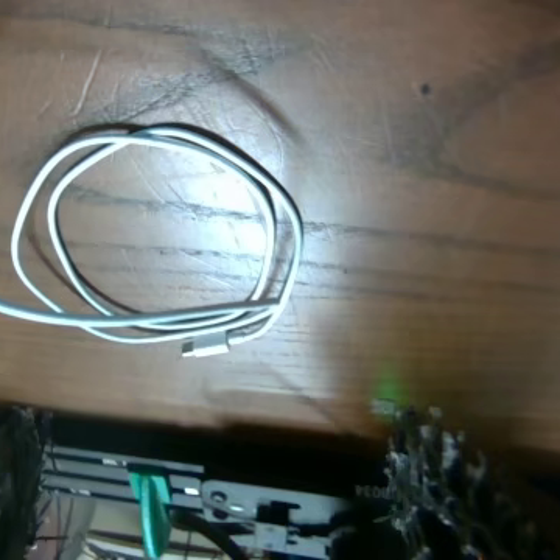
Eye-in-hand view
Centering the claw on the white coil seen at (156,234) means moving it 2.1 cm to the left and 0.3 cm up.
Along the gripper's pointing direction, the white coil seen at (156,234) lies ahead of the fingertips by 12.1 cm.
